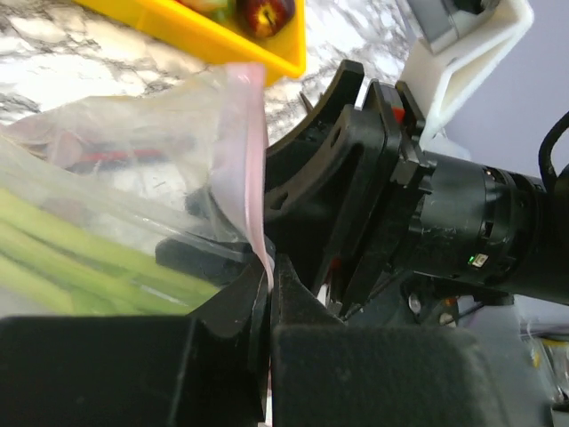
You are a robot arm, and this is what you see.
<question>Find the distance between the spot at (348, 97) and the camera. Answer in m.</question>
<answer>0.163m.</answer>
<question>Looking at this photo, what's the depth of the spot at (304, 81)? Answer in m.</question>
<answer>0.517m.</answer>
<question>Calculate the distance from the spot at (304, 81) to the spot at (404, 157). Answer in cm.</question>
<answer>44.6cm.</answer>
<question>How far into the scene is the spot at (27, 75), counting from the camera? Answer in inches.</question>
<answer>11.6in.</answer>
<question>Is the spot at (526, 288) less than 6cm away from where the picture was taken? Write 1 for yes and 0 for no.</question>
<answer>0</answer>
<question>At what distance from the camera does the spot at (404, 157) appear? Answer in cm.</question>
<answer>11.1cm.</answer>
